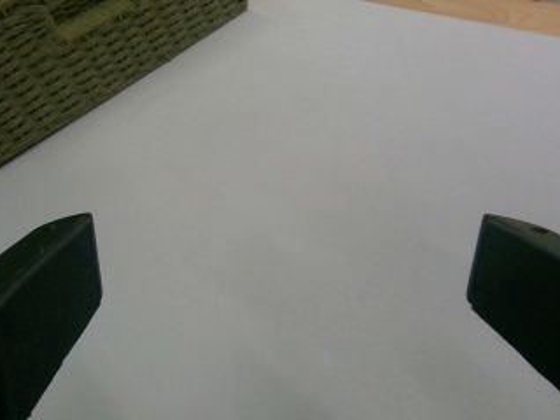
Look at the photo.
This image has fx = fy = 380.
Q1. How far into the scene is point (x=352, y=312), counting from the camera (cm)?
A1. 22 cm

Q2. What's the length of the vector from point (x=352, y=312) to point (x=109, y=296) (cm)?
A2. 16 cm

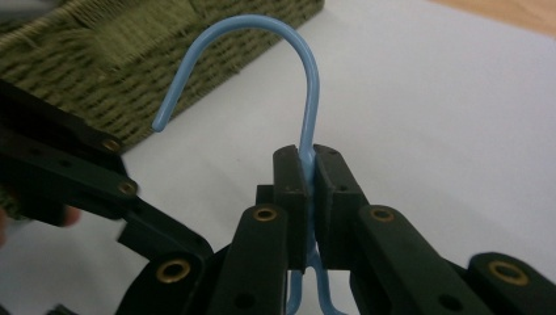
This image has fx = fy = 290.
Q3. How far into the scene is point (x=420, y=117), counting from the camera (cm)?
A3. 23 cm

Q4. What's the length of the vector from point (x=328, y=131) to point (x=543, y=194) (cm)?
A4. 15 cm

